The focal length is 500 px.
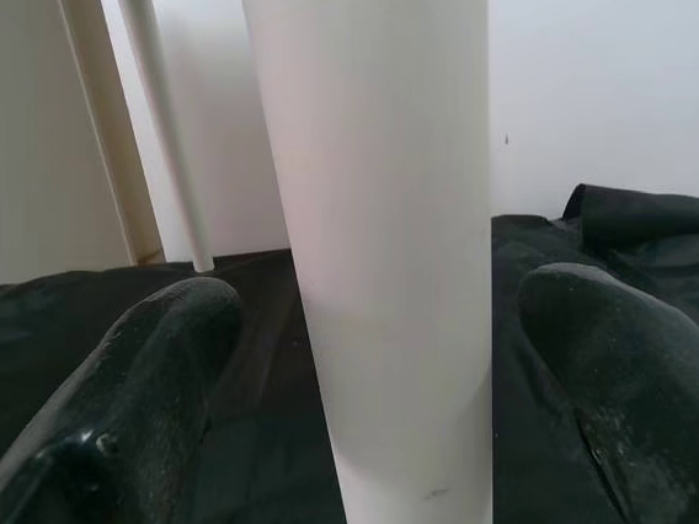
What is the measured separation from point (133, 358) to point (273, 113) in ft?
0.135

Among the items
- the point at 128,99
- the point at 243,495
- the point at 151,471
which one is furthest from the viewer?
the point at 128,99

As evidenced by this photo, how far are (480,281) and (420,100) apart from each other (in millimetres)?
34

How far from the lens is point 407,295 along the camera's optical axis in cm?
8.1

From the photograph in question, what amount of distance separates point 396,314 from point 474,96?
0.117 ft

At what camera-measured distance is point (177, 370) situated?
2.83 inches

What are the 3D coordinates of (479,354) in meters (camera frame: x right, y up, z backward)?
(0.024, -0.017, -0.093)

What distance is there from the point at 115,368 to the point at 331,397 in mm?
45

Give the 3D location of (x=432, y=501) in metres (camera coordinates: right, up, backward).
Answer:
(0.016, -0.046, -0.098)

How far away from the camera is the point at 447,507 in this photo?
10.0 cm

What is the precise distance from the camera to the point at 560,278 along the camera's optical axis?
0.090 metres

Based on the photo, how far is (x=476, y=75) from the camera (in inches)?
2.84

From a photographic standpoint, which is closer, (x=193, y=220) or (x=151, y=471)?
(x=151, y=471)

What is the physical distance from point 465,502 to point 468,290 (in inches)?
1.82

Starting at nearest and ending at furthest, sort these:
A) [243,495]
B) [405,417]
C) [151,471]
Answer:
[151,471] → [405,417] → [243,495]

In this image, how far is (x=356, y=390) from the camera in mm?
91

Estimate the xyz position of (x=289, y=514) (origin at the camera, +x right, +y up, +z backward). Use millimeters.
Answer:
(-30, -128, -256)

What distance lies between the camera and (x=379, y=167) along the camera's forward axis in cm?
7.2

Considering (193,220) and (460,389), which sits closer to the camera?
(460,389)

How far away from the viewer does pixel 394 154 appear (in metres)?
0.071

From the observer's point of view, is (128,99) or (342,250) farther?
(128,99)

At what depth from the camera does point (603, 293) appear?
8.0 centimetres
